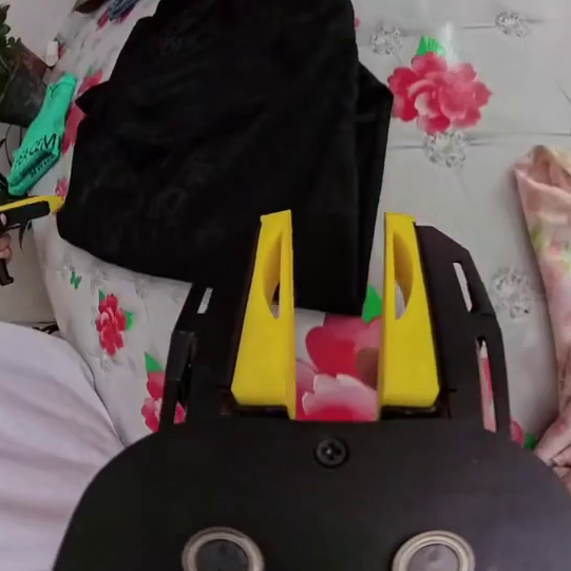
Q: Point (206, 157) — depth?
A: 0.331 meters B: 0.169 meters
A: A
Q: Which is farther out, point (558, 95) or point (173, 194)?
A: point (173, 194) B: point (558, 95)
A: A
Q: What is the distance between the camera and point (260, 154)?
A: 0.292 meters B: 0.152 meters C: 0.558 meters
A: A
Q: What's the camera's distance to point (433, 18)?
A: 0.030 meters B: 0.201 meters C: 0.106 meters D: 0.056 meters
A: B
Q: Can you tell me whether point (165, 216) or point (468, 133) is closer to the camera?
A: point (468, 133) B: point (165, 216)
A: A
